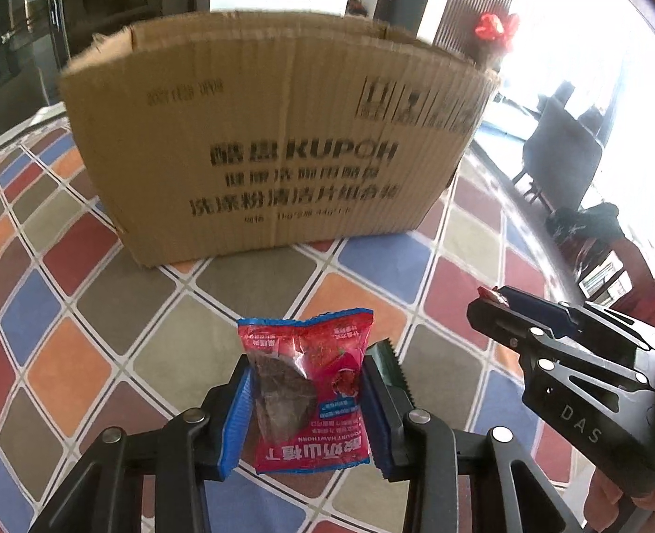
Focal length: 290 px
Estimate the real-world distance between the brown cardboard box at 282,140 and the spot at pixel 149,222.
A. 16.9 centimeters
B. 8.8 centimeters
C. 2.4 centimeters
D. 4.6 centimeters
B.
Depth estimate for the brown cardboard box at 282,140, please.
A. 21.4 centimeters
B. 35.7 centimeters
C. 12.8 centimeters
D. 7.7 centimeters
C.
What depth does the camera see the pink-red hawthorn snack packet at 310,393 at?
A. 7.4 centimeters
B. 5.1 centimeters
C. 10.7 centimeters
C.
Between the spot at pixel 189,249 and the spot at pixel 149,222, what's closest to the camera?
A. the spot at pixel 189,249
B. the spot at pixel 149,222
B.
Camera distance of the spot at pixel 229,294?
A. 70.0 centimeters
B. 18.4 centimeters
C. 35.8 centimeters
B.
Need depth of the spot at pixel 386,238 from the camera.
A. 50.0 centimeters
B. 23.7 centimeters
B.
